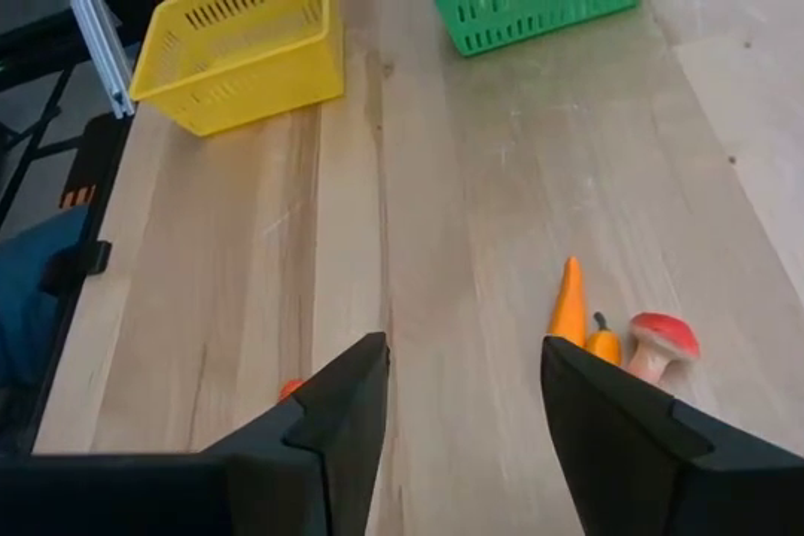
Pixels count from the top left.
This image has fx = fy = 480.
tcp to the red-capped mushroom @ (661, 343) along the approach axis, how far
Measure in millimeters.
77 millimetres or so.
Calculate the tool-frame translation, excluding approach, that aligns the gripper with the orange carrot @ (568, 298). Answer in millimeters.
The sideways and vertical offset from the gripper's axis to the orange carrot @ (568, 298) is 57 millimetres right and 36 millimetres down.
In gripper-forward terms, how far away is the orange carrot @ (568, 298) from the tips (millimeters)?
113 millimetres ahead.
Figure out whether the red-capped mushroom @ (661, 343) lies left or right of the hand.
right
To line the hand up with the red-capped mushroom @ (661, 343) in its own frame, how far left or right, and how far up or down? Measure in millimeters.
It's 86 millimetres right and 40 millimetres down in the gripper's frame.
